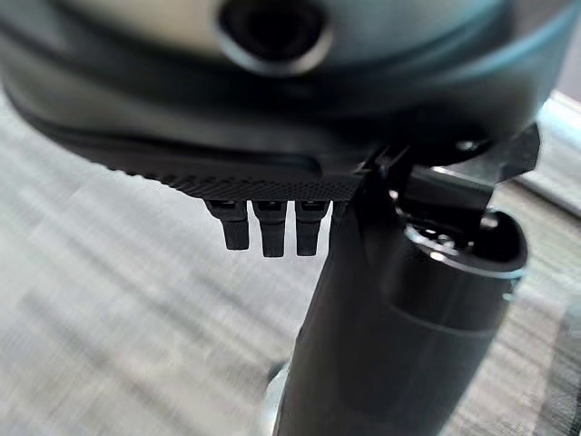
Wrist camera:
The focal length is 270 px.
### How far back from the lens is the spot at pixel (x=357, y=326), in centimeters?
About 6.8 centimeters from the camera.

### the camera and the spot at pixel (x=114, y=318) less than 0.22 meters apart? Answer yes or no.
No.

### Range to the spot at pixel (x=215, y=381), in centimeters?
Its depth is about 50.9 centimeters.

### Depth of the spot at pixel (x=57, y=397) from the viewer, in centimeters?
Roughly 48.5 centimeters.

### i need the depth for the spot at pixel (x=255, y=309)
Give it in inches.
21.8 inches or so.

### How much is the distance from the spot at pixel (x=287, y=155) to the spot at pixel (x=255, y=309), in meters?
roughly 0.531 meters

